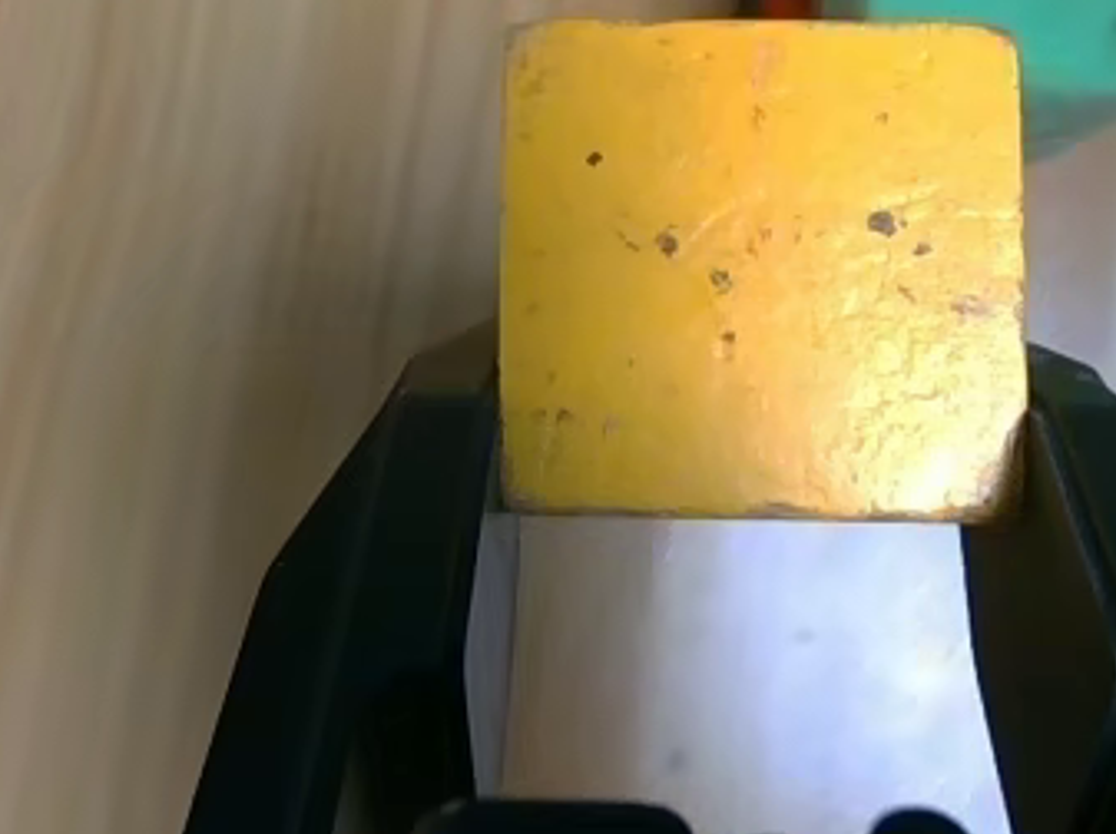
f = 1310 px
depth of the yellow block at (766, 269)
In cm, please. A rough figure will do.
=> 10
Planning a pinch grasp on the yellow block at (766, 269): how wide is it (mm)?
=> 42
